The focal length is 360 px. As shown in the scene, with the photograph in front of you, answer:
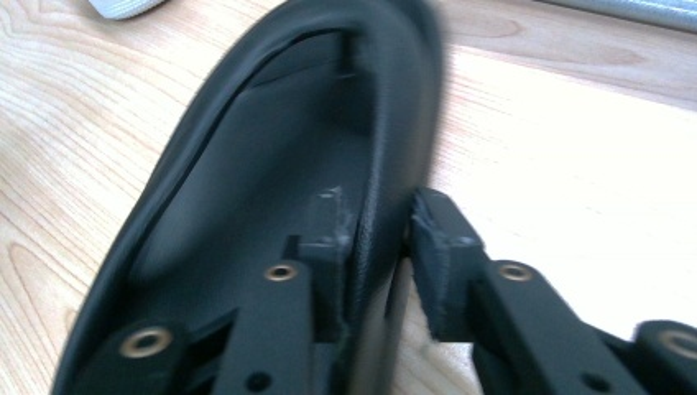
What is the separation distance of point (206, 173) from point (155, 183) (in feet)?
0.081

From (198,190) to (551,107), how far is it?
0.158 metres

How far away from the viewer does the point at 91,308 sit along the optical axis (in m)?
0.135

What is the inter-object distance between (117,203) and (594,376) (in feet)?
0.642

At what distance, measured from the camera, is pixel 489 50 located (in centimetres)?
16.7

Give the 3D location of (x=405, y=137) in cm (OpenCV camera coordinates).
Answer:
(1.7, -1.7, 10.3)

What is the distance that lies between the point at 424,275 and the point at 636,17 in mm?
163

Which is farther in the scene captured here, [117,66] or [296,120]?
[117,66]

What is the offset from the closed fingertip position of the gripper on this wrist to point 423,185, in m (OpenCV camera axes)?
(0.016, -0.011, 0.007)

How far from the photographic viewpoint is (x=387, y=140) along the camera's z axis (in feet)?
0.320

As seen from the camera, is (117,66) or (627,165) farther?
(117,66)

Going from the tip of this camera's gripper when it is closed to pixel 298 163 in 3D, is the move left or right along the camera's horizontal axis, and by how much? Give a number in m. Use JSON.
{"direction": "left", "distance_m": 0.031}

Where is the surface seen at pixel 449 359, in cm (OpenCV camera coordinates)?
(3.3, 5.3, 11.6)

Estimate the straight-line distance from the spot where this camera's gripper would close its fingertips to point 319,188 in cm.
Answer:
4.3

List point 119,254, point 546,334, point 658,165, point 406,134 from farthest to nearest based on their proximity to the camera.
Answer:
1. point 119,254
2. point 658,165
3. point 406,134
4. point 546,334

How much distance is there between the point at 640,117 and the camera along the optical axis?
13.8cm

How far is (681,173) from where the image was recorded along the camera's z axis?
126 mm

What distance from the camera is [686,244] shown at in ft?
0.380

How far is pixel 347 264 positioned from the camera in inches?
3.23

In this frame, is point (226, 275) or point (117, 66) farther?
point (117, 66)

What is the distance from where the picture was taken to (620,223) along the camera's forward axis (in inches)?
4.84

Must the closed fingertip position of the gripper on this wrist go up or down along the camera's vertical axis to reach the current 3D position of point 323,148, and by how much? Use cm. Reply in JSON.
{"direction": "up", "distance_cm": 2.8}

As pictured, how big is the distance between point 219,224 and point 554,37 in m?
0.173

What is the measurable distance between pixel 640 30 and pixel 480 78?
70mm

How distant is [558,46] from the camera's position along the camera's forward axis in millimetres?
160

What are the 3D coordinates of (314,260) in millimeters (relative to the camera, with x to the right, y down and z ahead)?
(-7, 13, 74)

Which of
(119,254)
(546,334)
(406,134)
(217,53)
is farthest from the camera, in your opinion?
(217,53)
